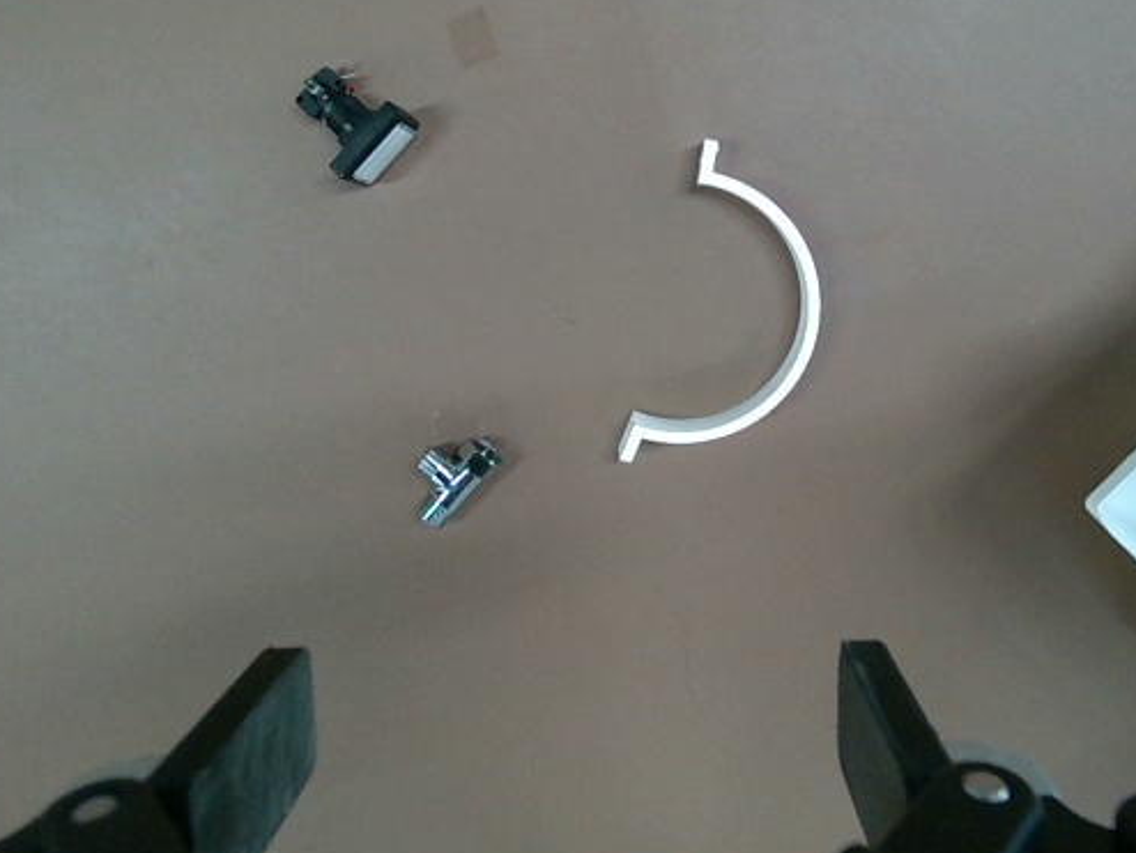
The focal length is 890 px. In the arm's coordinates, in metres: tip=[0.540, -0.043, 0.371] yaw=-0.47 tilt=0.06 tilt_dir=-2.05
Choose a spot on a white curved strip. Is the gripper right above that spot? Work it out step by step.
White curved strip: pixel (663, 431)
Spot straight below the gripper: (620, 340)
Offset right in the picture ≈ 0.024 m
Offset up in the picture ≈ -0.052 m
Picture right, in the arm's axes = (cos(yaw), sin(yaw)) = (cos(-0.47), sin(-0.47)) = (0.892, -0.453)
Picture up, in the arm's axes = (-sin(yaw), cos(yaw)) = (0.453, 0.892)
Move = offset right × picture right + offset up × picture up = 0.024 × (0.892, -0.453) + (-0.052) × (0.453, 0.892) = (-0.002, -0.057) m
Target = tip + move = (0.540, -0.043) + (-0.002, -0.057) = (0.538, -0.100) m
Length of the move = √((-0.002)² + (-0.057)²) = 0.057 m
Lined up (within 0.02 m)? 0.057 ≥ 0.02, so no
